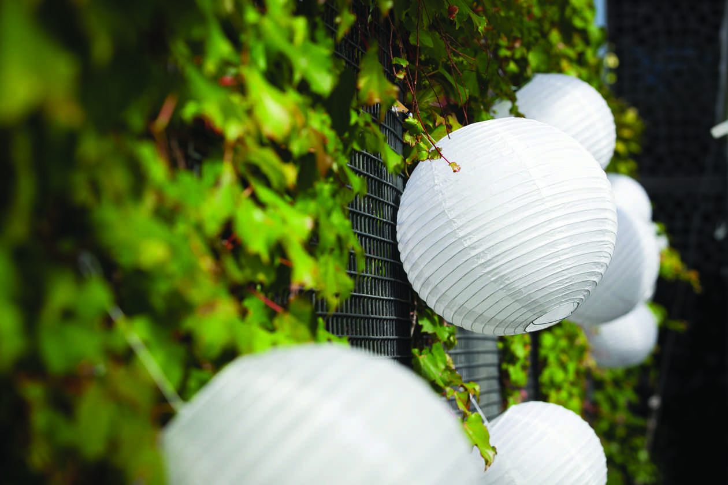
Weighing the white hanging string at (132,337) against the round paper lantern at (506,227) for camera distance, the nearer is the white hanging string.
Weighing the spot at pixel (74,351) against the green ivy leaf at (375,81) for camera distance, the nearer is the spot at pixel (74,351).
Weighing the spot at pixel (424,8) against the spot at pixel (250,81) for camera distance, the nearer is the spot at pixel (250,81).
The depth at the spot at pixel (106,391) is 93 cm.
The real-world distance between the round paper lantern at (506,227) and the green ivy leaf at (375,81) is approximately 27 cm.
The Euclidean distance from the white hanging string at (132,337) to the spot at pixel (250,81) measures 30 cm.
The direct distance between the spot at pixel (424,8) and the spot at pixel (106,391) works out to 79 cm.
